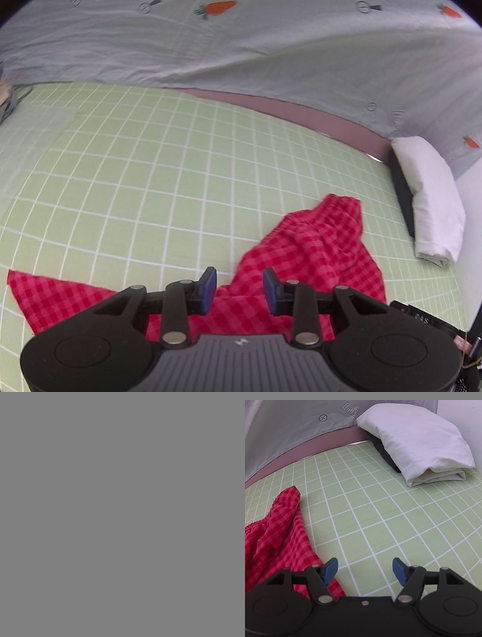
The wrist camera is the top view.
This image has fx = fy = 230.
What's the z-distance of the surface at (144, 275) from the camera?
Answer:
Roughly 19.9 cm
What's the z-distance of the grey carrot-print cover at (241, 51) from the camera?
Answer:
Roughly 35.1 cm
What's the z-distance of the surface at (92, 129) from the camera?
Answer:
Roughly 26.0 cm
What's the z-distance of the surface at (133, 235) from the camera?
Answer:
Roughly 21.4 cm
